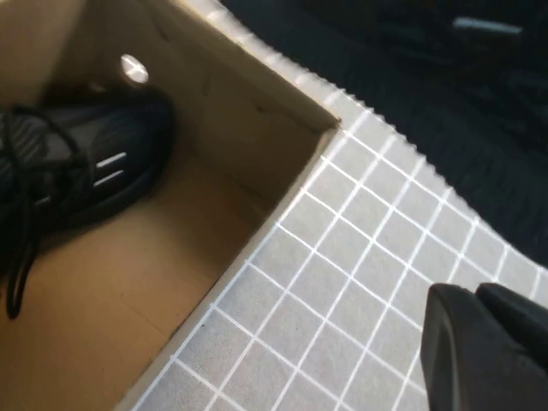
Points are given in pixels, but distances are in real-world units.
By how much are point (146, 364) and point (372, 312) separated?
7.36 inches

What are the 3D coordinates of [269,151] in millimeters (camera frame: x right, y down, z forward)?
(-2, -51, 410)

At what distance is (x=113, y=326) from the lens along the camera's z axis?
35.9cm

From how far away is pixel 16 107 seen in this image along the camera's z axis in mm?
352

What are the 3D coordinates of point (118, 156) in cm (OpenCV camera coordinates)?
(-10.9, -4.4, 37.4)

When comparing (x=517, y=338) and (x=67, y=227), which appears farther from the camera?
(x=67, y=227)

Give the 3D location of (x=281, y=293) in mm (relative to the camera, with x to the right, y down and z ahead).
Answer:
(8, 61, 415)

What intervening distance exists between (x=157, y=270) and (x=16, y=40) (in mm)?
181

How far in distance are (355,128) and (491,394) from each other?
19.08 inches

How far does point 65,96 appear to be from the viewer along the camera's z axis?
1.415 feet

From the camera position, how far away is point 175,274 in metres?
0.392

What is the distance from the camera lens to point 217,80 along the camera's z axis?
1.286ft

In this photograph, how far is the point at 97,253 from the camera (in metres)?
0.381

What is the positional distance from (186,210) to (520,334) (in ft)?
1.158

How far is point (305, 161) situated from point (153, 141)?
0.390 ft

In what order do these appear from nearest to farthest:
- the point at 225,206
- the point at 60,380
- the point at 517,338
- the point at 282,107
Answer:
the point at 517,338, the point at 60,380, the point at 282,107, the point at 225,206

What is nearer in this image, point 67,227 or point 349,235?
point 67,227

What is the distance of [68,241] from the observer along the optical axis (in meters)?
0.378

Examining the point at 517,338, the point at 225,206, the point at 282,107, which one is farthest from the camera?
the point at 225,206

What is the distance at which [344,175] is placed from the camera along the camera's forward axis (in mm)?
500

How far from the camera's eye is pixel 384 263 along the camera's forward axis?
0.461 m

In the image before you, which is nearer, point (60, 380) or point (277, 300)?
point (60, 380)
